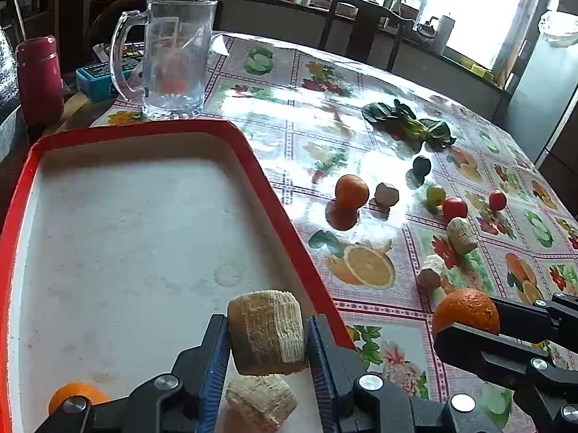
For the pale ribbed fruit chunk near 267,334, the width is 26 millimeters.
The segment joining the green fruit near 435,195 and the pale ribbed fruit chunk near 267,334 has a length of 311 millimeters.
